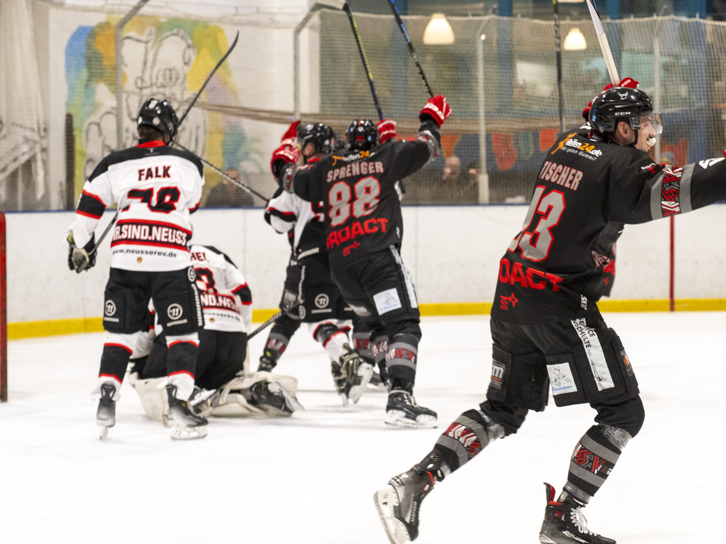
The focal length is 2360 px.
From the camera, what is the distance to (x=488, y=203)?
19.9 meters

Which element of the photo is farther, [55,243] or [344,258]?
[55,243]

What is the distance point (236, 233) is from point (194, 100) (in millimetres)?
5845

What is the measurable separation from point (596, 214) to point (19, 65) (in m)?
13.9

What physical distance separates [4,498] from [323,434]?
252 centimetres

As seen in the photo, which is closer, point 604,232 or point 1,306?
point 604,232

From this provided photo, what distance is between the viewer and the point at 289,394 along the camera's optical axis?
35.8 ft

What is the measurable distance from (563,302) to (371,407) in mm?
5401

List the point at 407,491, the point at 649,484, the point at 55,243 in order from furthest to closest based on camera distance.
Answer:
1. the point at 55,243
2. the point at 649,484
3. the point at 407,491

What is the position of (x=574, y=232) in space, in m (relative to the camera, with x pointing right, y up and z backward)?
(0.55, 0.10, -6.17)

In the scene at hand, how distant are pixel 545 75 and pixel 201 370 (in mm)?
9107

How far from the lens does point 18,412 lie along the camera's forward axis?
11.4 metres

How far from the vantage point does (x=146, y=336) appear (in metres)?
10.6

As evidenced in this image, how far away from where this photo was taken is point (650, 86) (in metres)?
19.8

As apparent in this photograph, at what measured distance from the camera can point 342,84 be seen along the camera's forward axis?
767 inches

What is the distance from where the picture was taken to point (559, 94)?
48.2 ft

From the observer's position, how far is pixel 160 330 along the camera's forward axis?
10657 millimetres

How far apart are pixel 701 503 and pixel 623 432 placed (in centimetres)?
129

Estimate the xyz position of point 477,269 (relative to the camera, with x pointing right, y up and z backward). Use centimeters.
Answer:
(97, 3, -1998)

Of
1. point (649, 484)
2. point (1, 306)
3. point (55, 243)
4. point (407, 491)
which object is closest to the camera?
point (407, 491)

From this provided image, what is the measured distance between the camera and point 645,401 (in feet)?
37.2

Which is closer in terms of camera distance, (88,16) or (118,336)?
(118,336)

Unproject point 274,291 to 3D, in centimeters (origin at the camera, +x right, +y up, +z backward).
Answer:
(-72, -16, -1906)
